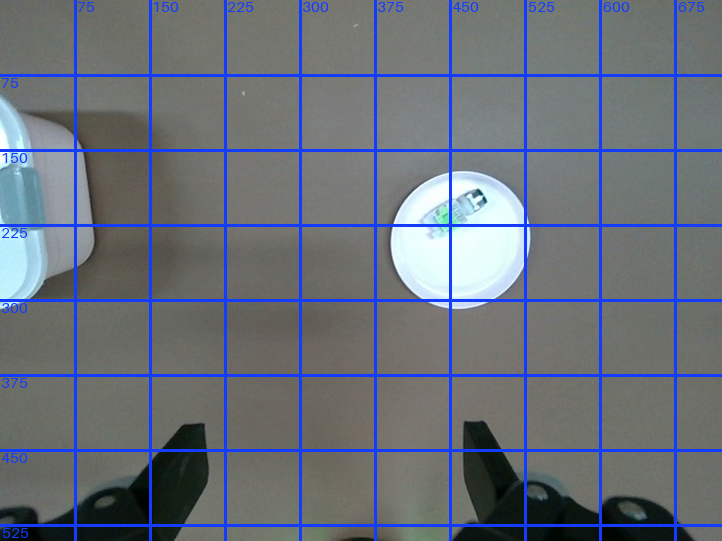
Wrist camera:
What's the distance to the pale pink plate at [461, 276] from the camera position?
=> Approx. 60.2 centimetres
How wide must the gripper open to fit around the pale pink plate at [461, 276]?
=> Approx. 18.6 centimetres
